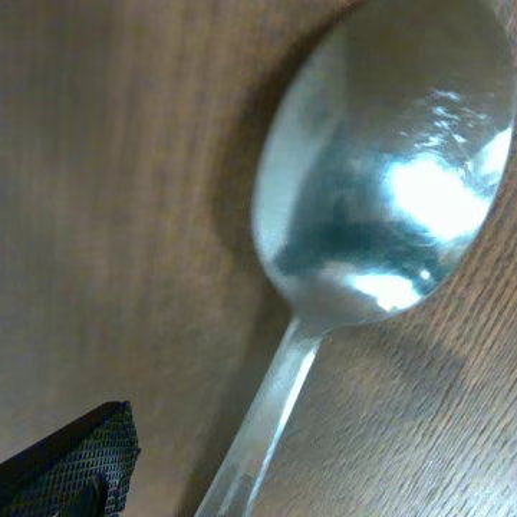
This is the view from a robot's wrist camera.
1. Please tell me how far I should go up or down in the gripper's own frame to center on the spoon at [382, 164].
52 millimeters up
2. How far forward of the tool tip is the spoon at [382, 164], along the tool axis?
10 millimeters
